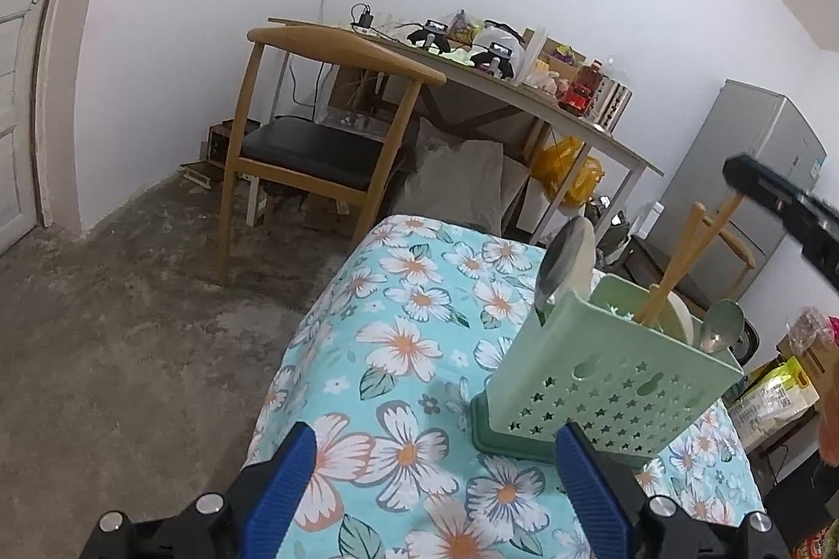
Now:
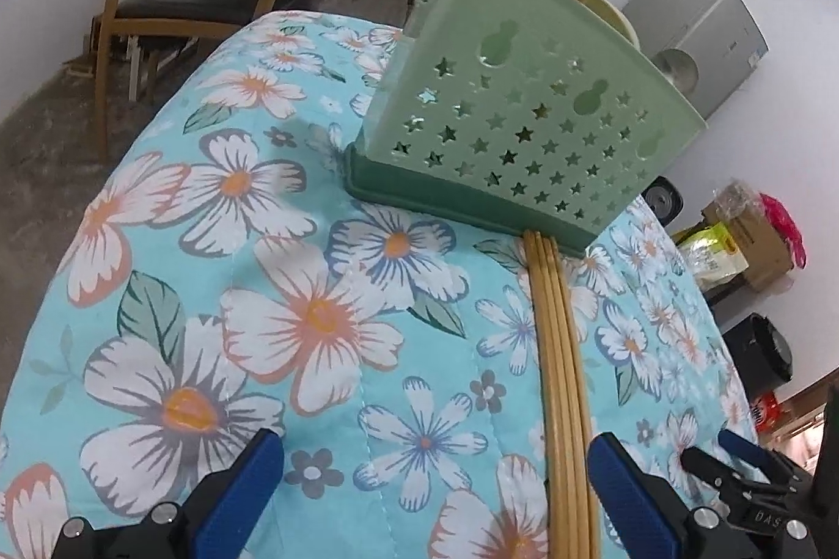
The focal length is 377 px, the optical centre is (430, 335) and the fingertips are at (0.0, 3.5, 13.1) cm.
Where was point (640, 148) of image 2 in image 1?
[686, 404]
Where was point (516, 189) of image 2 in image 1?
[592, 441]
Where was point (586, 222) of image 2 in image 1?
[644, 452]
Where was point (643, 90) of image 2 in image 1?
[690, 370]
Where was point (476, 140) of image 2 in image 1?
[566, 419]
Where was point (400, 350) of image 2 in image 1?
out of view
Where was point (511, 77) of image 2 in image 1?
[593, 383]
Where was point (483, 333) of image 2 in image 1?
[554, 552]
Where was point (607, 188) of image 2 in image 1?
[660, 430]
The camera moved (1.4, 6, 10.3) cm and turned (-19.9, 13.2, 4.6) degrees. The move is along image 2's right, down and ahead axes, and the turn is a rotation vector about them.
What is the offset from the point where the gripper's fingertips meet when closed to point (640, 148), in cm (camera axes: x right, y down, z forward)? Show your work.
Same point in image 1: (686, 404)
Lens distortion: too large to triangulate
Estimated depth ~ 18.0 cm
Right of the camera ~ 12.5 cm
Down from the camera ~ -11.2 cm
From the fingertips = (right, down, depth) - fingertips = (12.5, -11.2, 18.0) - (0.0, 3.5, 13.1) = (12.5, -14.7, 4.9) cm
Would closing now pinch that exact spot? no
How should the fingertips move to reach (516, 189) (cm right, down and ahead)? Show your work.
Same point in image 1: (592, 441)
Lens distortion: too large to triangulate
Estimated depth ~ 20.3 cm
Right of the camera ~ 5.0 cm
Down from the camera ~ -8.5 cm
From the fingertips = (right, down, depth) - fingertips = (5.0, -8.5, 20.3) - (0.0, 3.5, 13.1) = (5.0, -12.0, 7.2) cm
Would closing now pinch that exact spot? no
